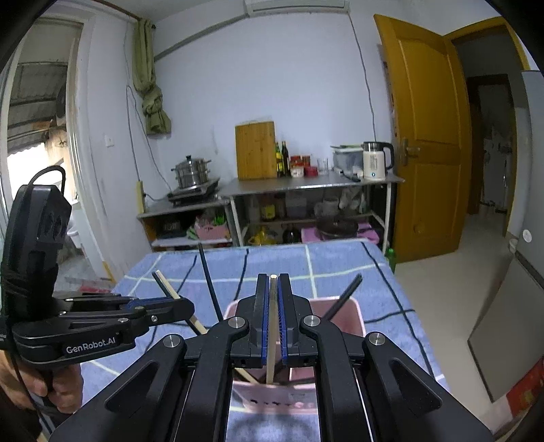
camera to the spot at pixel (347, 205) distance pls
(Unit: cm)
Approximately 152.2cm.
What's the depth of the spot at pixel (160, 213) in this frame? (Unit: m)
Approximately 1.287m.
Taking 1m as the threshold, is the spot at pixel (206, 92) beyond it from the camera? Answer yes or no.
Yes.
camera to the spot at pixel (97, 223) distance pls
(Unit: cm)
The depth is 101.4cm.
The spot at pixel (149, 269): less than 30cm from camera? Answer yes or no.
No.
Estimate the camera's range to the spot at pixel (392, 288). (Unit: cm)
37.2cm, roughly.
